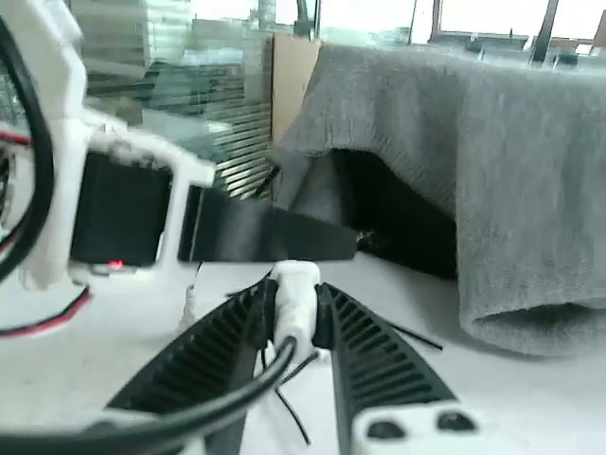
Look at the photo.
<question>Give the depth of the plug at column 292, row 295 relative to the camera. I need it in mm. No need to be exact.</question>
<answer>~124 millimetres</answer>
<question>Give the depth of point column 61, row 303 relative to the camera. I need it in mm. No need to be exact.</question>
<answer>~409 millimetres</answer>
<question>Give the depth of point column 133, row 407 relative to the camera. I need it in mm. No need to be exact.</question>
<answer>~79 millimetres</answer>
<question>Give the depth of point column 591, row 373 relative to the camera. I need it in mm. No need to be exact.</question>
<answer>~381 millimetres</answer>
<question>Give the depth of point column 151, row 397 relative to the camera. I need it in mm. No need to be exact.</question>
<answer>~83 millimetres</answer>
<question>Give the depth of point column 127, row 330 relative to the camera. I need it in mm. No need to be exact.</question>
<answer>~378 millimetres</answer>
